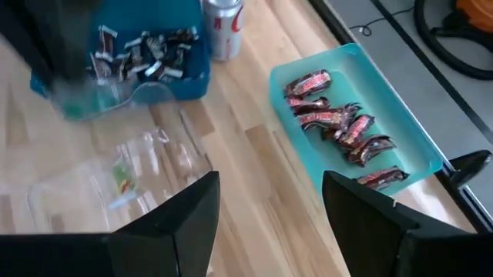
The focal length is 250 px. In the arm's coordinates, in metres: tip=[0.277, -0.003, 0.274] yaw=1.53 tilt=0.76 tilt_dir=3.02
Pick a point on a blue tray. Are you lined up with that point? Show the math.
Blue tray: at (360, 85)
Where the gripper would land if lowered straight down: (244, 225)
Gap right in the picture ~ 0.215 m
Gap up in the picture ~ 0.252 m
Picture right, in the arm's axes = (cos(yaw), sin(yaw)) = (cos(1.53), sin(1.53)) = (0.041, 0.999)
Picture up, in the arm's axes = (-sin(yaw), cos(yaw)) = (-0.999, 0.041)
Move = gap right * picture right + gap up * picture up = 0.215 * (0.041, 0.999) + 0.252 * (-0.999, 0.041) = (-0.243, 0.225) m
Target = tip + move = (0.277, -0.003) + (-0.243, 0.225) = (0.034, 0.222) m
Distance to move = sqrt((-0.243)**2 + 0.225**2) = 0.331 m
Lined up (within 0.02 m)? 0.331 >= 0.02, so no
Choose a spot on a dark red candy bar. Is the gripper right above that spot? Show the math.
Dark red candy bar: at (316, 81)
Where the gripper would land if lowered straight down: (244, 225)
Gap right in the picture ~ 0.124 m
Gap up in the picture ~ 0.245 m
Picture right, in the arm's axes = (cos(yaw), sin(yaw)) = (cos(1.53), sin(1.53)) = (0.041, 0.999)
Picture up, in the arm's axes = (-sin(yaw), cos(yaw)) = (-0.999, 0.041)
Move = gap right * picture right + gap up * picture up = 0.124 * (0.041, 0.999) + 0.245 * (-0.999, 0.041) = (-0.240, 0.134) m
Target = tip + move = (0.277, -0.003) + (-0.240, 0.134) = (0.037, 0.131) m
Distance to move = sqrt((-0.240)**2 + 0.134**2) = 0.275 m
Lined up (within 0.02 m)? 0.275 >= 0.02, so no
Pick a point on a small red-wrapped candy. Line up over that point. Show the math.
Small red-wrapped candy: at (377, 143)
Where the gripper would land if lowered straight down: (244, 225)
Gap right in the picture ~ 0.217 m
Gap up in the picture ~ 0.128 m
Picture right, in the arm's axes = (cos(yaw), sin(yaw)) = (cos(1.53), sin(1.53)) = (0.041, 0.999)
Picture up, in the arm's axes = (-sin(yaw), cos(yaw)) = (-0.999, 0.041)
Move = gap right * picture right + gap up * picture up = 0.217 * (0.041, 0.999) + 0.128 * (-0.999, 0.041) = (-0.119, 0.222) m
Target = tip + move = (0.277, -0.003) + (-0.119, 0.222) = (0.158, 0.219) m
Distance to move = sqrt((-0.119)**2 + 0.222**2) = 0.252 m
Lined up already (within 0.02 m)? 0.252 >= 0.02, so no
